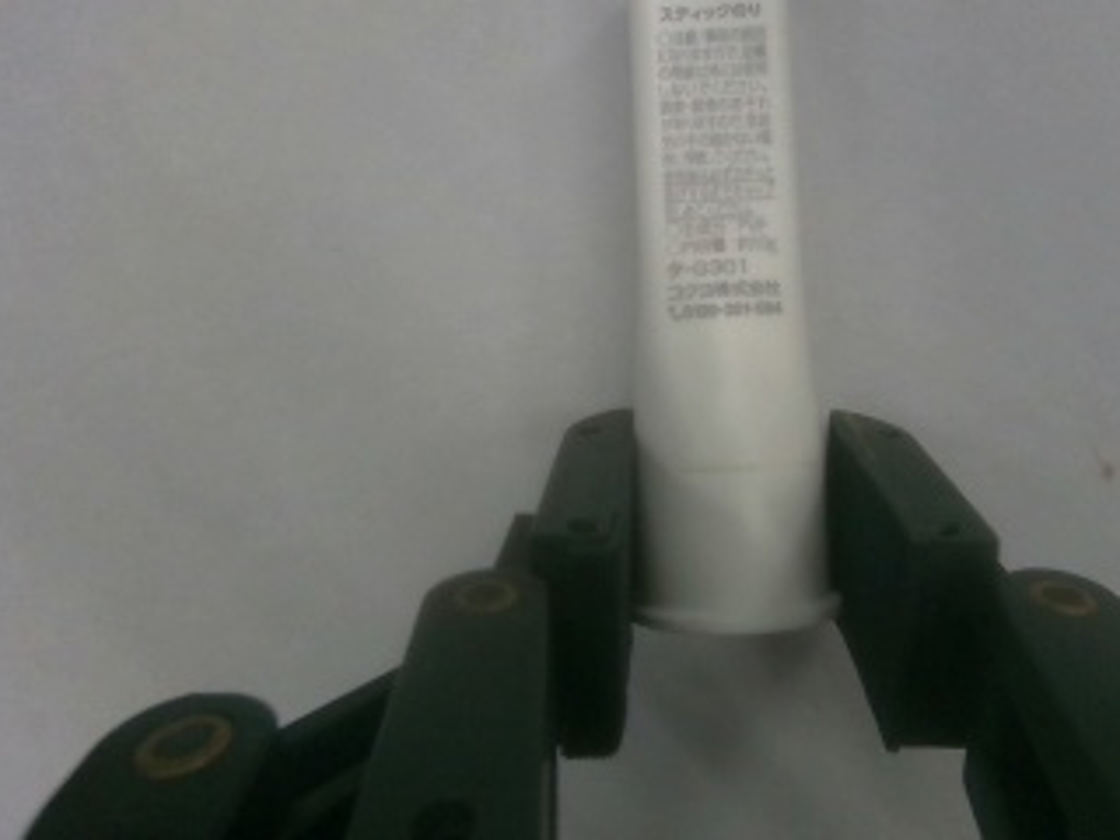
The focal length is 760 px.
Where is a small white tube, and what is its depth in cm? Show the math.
Pixel: (729, 421)
Opposite edges: (637, 317), (801, 315)
Size in pixels = sqrt((801 - 637)^2 + (317 - 315)^2) = 164 px
True size ≈ 1.7 cm
Distance = focal length * true size / size in pixels = 760 * 1.7 / 164 = 7.9 cm
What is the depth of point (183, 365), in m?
0.112
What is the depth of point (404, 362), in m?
0.112
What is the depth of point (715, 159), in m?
0.077
